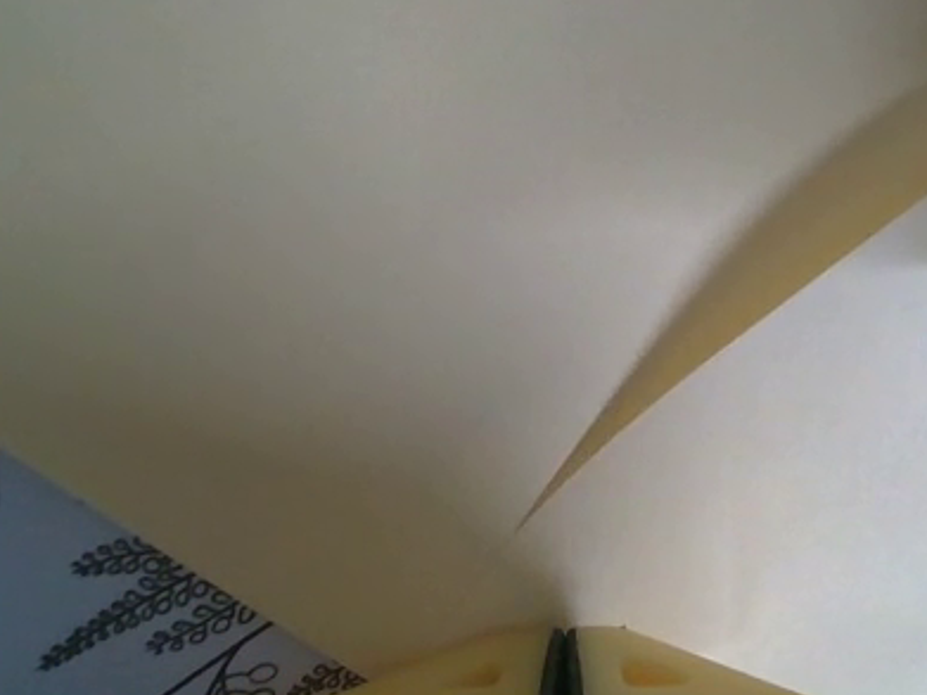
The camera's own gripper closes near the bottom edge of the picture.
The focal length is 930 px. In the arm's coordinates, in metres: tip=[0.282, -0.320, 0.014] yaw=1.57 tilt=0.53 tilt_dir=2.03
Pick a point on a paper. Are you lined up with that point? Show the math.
Paper: at (442, 162)
Spot straight below the gripper: (557, 665)
Error right in the image: about -0.011 m
Error up in the image: about 0.051 m
Image right, in the arm's axes = (cos(yaw), sin(yaw)) = (cos(1.57), sin(1.57)) = (0.001, 1.000)
Image up, in the arm's axes = (-sin(yaw), cos(yaw)) = (-1.000, 0.001)
Move = error right * image right + error up * image up = -0.011 * (0.001, 1.000) + 0.051 * (-1.000, 0.001) = (-0.051, -0.011) m
New position = tip + move = (0.282, -0.320) + (-0.051, -0.011) = (0.231, -0.331) m
Distance to move = sqrt((-0.051)^2 + (-0.011)^2) = 0.052 m
Lined up (within 0.02 m)? 0.052 >= 0.02, so no
